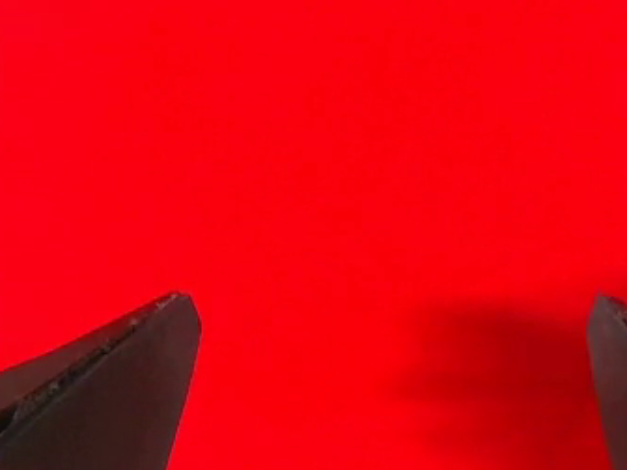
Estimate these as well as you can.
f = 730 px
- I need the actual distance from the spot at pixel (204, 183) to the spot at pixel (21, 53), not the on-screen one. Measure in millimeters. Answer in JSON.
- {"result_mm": 99}
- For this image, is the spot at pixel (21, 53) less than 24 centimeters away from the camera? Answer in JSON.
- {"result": false}
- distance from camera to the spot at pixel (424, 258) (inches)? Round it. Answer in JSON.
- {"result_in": 10}
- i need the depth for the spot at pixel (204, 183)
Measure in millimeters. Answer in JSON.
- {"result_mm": 296}
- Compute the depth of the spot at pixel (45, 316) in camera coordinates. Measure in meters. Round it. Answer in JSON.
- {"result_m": 0.34}
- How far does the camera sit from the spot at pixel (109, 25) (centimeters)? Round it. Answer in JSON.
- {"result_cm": 30}
